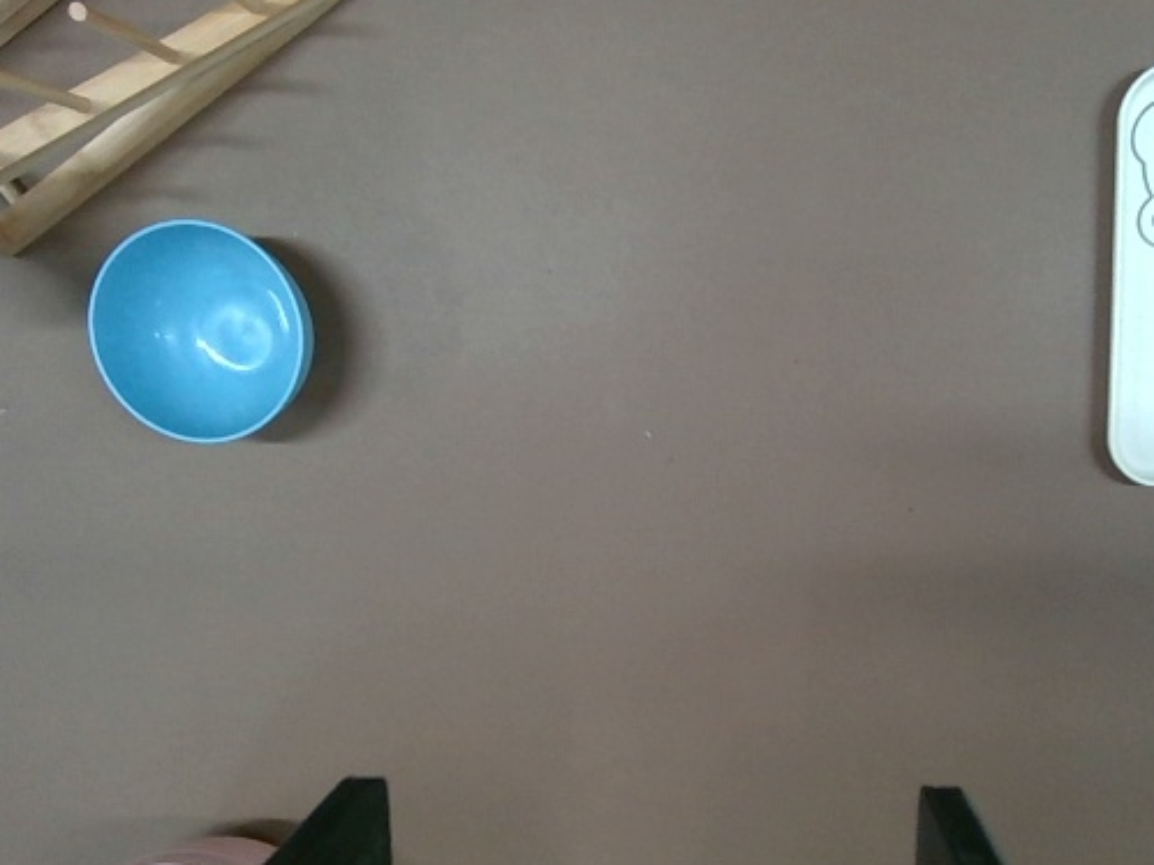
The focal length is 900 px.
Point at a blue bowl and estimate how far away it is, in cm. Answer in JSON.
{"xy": [200, 322], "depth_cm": 58.3}
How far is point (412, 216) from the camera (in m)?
0.585
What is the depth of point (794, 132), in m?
0.572
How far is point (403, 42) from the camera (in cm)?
56.8
